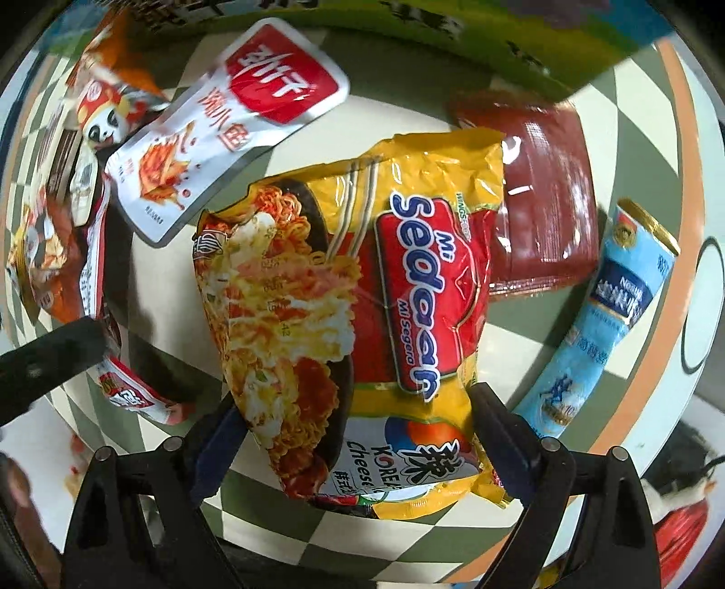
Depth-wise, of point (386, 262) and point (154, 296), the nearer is point (386, 262).
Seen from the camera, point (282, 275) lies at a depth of 84mm.
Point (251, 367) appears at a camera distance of 85mm.
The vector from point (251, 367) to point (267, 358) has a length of 7mm.
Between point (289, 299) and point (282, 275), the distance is 8mm.
